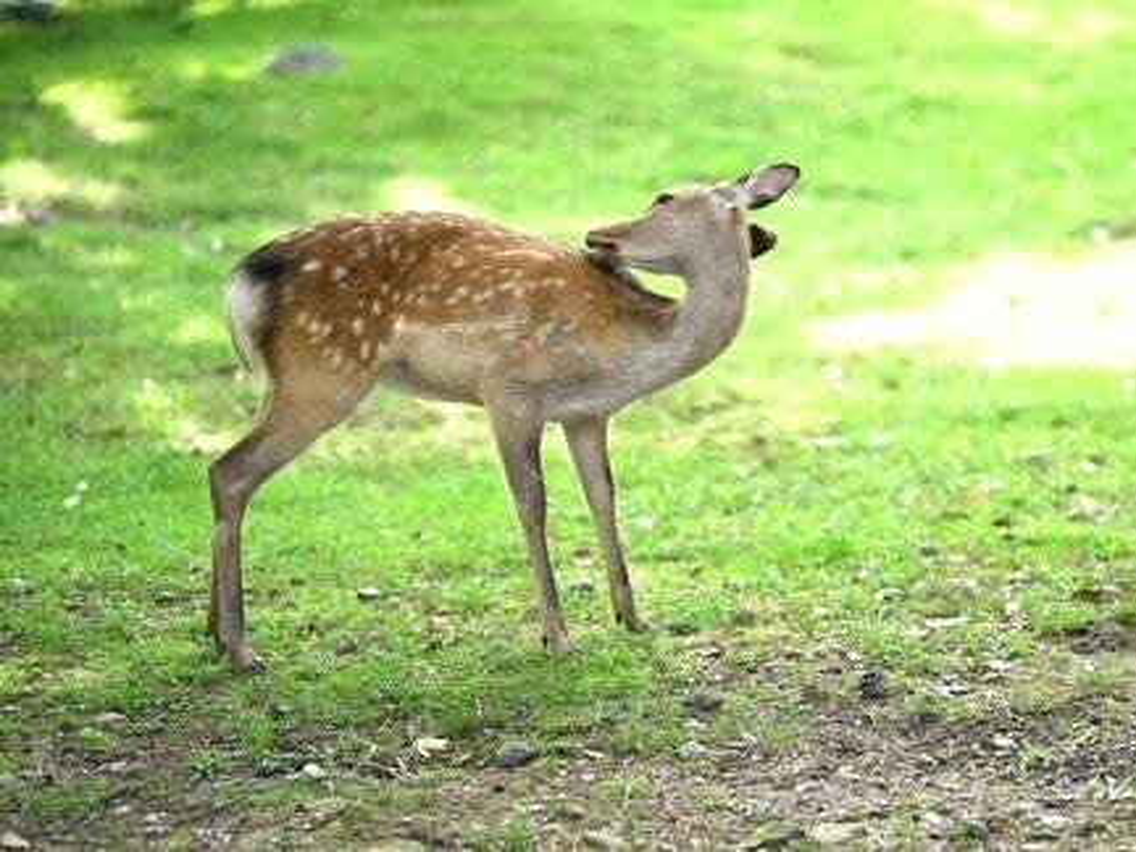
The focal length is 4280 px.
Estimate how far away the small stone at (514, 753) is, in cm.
1500.8
